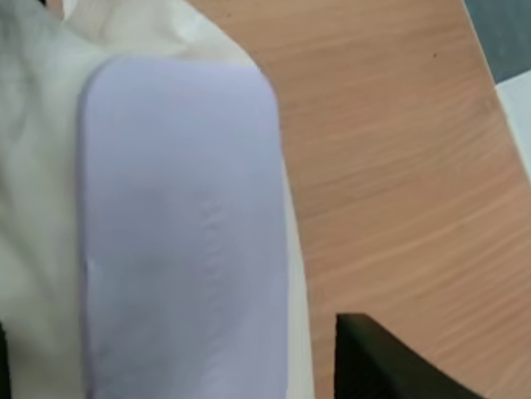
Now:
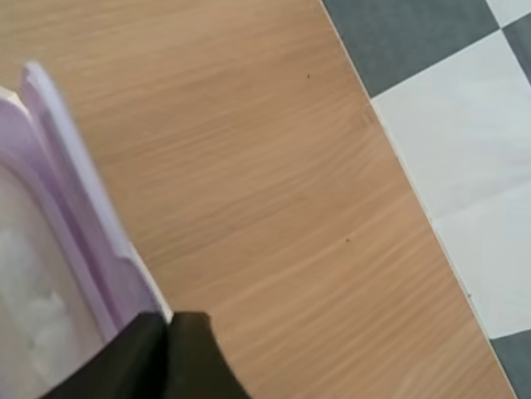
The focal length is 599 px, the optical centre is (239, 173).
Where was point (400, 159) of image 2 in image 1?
[520, 149]
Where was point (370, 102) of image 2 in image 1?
[494, 88]
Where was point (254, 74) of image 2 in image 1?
[382, 48]
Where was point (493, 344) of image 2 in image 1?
out of view
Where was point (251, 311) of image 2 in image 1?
[358, 284]
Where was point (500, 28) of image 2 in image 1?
out of view
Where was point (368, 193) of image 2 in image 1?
[484, 180]
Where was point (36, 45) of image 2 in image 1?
out of view
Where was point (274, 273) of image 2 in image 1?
[384, 249]
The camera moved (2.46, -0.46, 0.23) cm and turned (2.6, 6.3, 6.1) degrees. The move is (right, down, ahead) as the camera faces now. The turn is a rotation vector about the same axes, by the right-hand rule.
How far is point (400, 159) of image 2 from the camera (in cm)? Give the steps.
Match in image 1: (520, 149)
Lens distortion: small
With the camera's turn undone = (520, 149) rotated by (-2.6, -6.3, -6.1) degrees = (440, 152)
Shift in x = 440 - 400 = 40 px
Pixels from centre = 440 - 239 = 201 px
Depth = (focal length * move right - pixels from centre * move ahead) / shift = (599 * 2.46 - 201 * 0.23) / 40 = (1473.54 - 46.23) / 40 = 1427.31 / 40 = 35.7 cm
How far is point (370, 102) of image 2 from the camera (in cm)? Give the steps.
Match in image 1: (494, 88)
Lens distortion: small
With the camera's turn undone = (494, 88) rotated by (-2.6, -6.3, -6.1) degrees = (410, 96)
Shift in x = 410 - 370 = 40 px
Pixels from centre = 410 - 239 = 171 px
Depth = (focal length * move right - pixels from centre * move ahead) / shift = (599 * 2.46 - 171 * 0.23) / 40 = (1473.54 - 39.33) / 40 = 1434.21 / 40 = 35.9 cm
